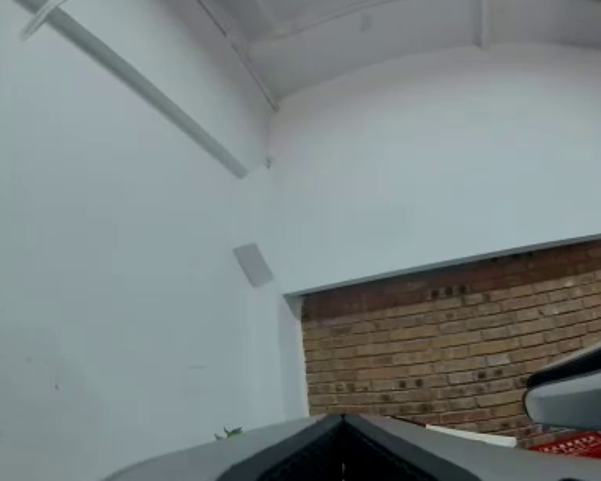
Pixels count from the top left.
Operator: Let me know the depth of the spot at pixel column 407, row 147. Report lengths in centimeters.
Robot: 126.1
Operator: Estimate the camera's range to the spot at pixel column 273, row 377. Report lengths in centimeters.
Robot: 102.1
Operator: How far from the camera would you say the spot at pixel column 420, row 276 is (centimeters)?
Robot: 108.3
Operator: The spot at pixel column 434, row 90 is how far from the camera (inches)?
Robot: 53.9
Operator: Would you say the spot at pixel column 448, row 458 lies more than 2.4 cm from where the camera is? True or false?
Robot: True
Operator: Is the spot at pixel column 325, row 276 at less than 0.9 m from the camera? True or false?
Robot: False
